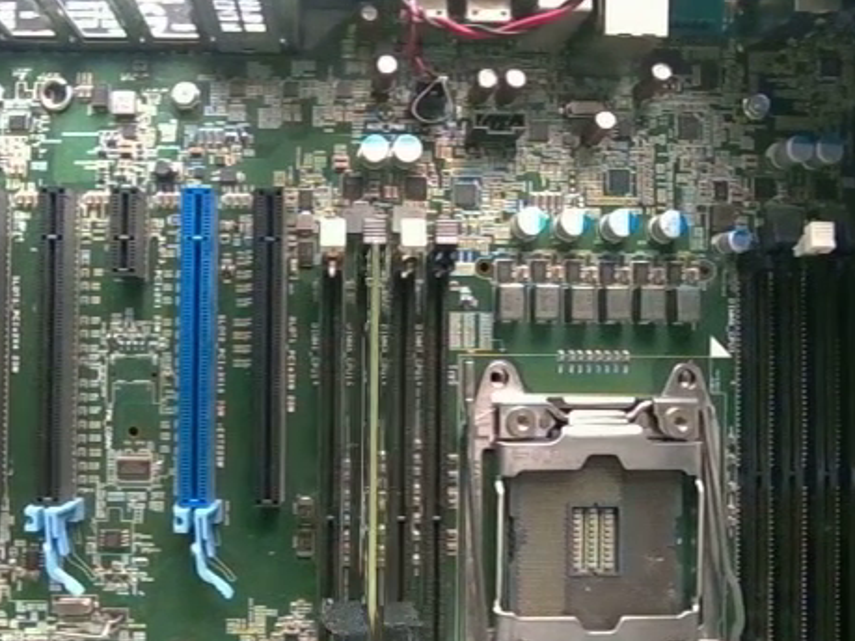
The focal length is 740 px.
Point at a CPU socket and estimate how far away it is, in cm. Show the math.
Location: (595, 535)
Endpoints: (465, 534), (728, 539)
Span in the image = √((728 − 465)² + (539 − 534)²) = 263 px
Real span ≈ 7.8 cm
Depth = focal length × real span ÷ span in the image = 740 × 7.8 ÷ 263 = 21.9 cm
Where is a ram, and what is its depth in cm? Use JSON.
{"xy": [375, 429], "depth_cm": 21.4}
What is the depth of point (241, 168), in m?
0.219
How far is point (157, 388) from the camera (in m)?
0.217
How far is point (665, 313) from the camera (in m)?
0.217
